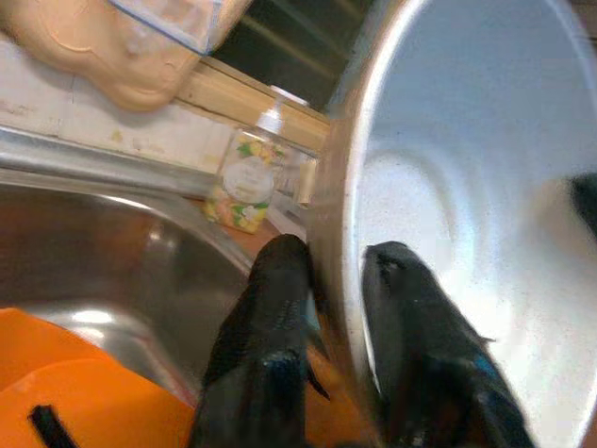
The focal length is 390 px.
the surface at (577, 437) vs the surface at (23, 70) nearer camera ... surface at (577, 437)
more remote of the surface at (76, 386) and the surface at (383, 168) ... surface at (76, 386)
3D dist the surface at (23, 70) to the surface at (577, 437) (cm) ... 50.1
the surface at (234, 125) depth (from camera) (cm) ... 58.1
